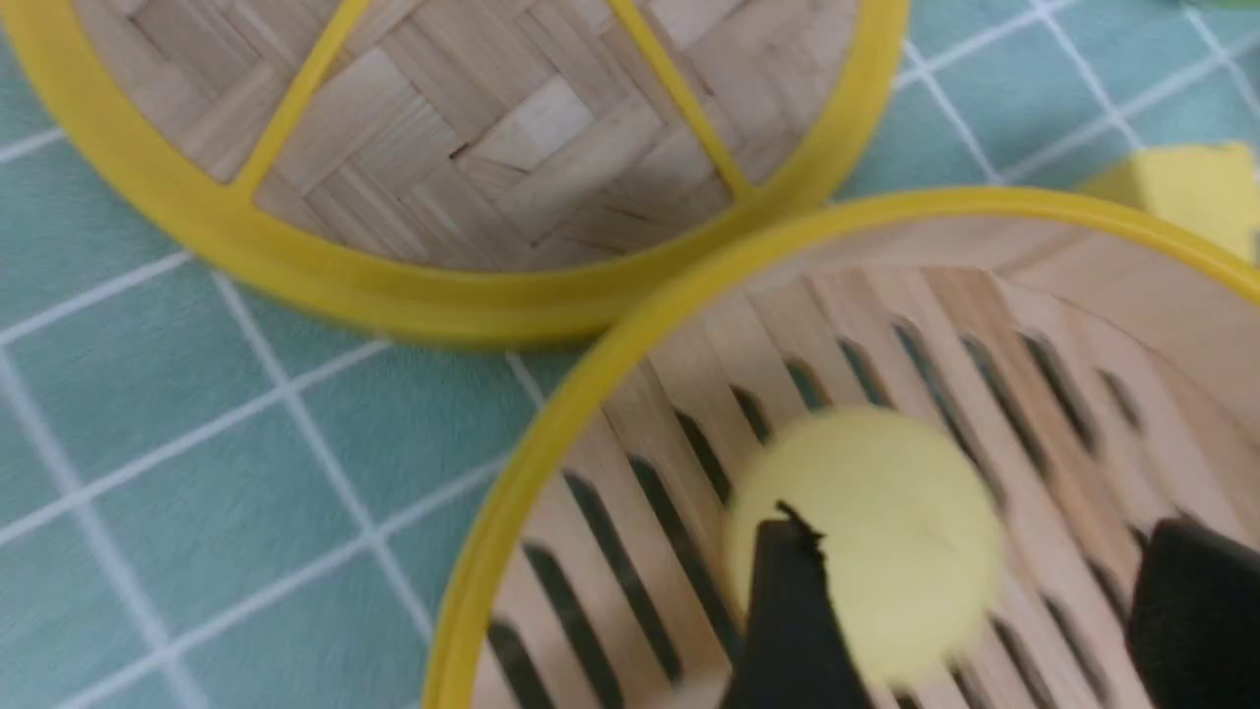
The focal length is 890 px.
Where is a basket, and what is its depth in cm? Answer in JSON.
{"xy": [453, 165], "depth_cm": 19.5}
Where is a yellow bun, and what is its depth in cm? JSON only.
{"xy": [877, 479], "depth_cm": 14.5}
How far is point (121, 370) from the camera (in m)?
0.197
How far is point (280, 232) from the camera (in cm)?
18.8
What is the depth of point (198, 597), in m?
0.195
